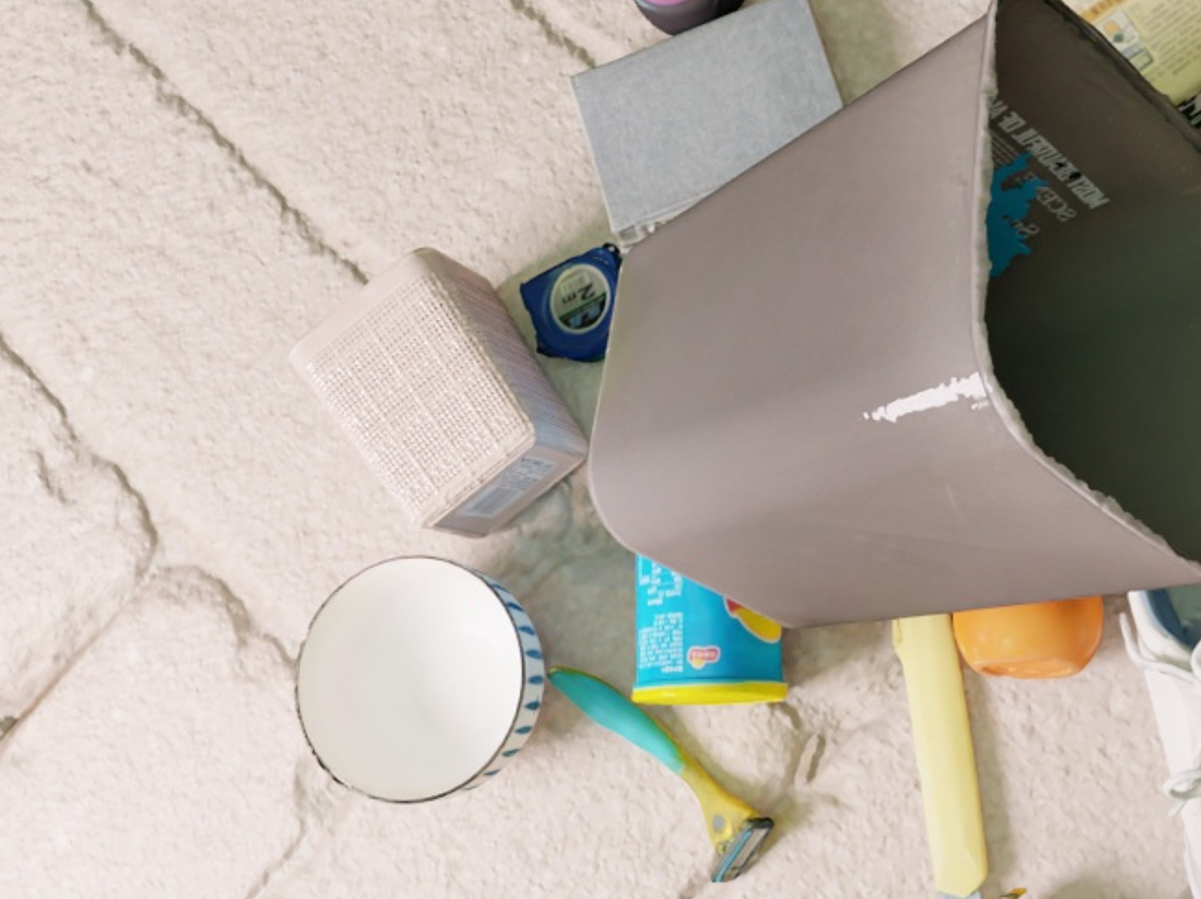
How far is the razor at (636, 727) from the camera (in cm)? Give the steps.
Edge pixels: (564, 666), (738, 876)
True span across the view ≈ 12.9 cm
Apparent span = √((738 - 564)² + (876 - 666)²) = 273 px
Focal length ≈ 1700 px
Depth = focal length · true span / apparent span = 1700 · 12.9 / 273 = 80.3 cm
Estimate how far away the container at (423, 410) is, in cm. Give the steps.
Edge pixels: (366, 287), (525, 509)
True span across the view ≈ 13.4 cm
Apparent span = √((525 - 366)² + (509 - 287)²) = 273 px
Depth = focal length · true span / apparent span = 1700 · 13.4 / 273 = 83.4 cm
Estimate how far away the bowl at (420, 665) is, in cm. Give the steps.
Edge pixels: (295, 679), (546, 679)
True span across the view ≈ 12.1 cm
Apparent span = 546 - 295 = 251 px
Depth = focal length · true span / apparent span = 1700 · 12.1 / 251 = 82.0 cm
